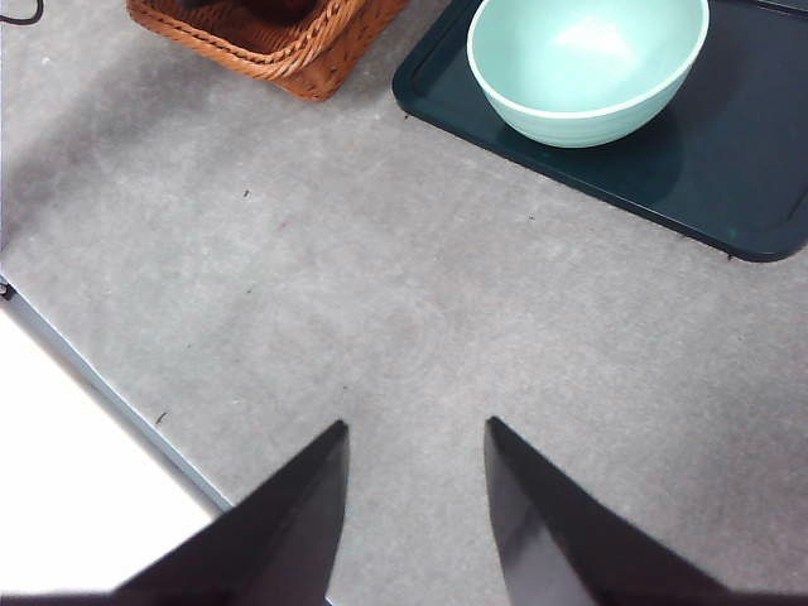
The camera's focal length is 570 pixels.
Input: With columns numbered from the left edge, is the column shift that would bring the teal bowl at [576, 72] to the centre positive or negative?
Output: Negative
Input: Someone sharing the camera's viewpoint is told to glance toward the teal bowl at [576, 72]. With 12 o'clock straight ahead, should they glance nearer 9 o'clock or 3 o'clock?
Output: 3 o'clock
